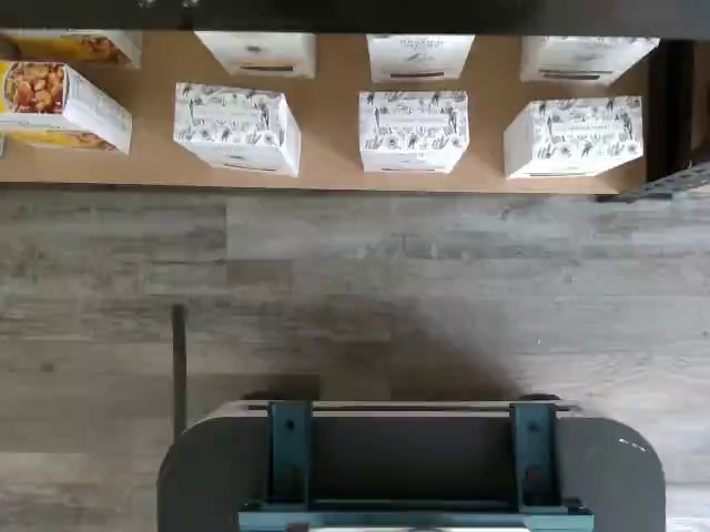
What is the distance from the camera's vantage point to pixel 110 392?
101.6cm

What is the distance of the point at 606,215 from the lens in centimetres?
99.4

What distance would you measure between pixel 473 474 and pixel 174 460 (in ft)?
0.980

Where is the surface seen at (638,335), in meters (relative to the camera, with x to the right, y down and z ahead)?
(0.403, 0.084, 0.991)

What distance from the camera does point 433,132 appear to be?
2.482 ft

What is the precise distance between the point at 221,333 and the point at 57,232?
292 mm

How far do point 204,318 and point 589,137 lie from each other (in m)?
0.599

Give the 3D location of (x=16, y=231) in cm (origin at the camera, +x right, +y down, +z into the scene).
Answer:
(-52.9, -7.1, 102.3)

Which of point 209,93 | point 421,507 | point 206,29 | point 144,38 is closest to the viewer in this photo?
point 206,29

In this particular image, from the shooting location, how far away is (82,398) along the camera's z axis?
1.018 metres

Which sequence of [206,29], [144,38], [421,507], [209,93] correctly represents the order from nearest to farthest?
[206,29], [421,507], [209,93], [144,38]

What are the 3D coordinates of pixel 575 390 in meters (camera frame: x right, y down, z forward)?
(0.311, 0.166, 0.993)

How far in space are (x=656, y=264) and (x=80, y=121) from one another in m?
0.806

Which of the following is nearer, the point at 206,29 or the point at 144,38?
the point at 206,29

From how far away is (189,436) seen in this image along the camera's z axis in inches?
26.53

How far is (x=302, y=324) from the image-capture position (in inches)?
39.68

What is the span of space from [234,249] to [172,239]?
0.095m

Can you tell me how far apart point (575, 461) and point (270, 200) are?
1.892ft

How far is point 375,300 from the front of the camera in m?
1.004

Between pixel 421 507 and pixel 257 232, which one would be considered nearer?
pixel 421 507

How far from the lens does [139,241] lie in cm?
101.6

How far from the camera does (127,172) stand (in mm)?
957

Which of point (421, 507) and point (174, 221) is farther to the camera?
point (174, 221)
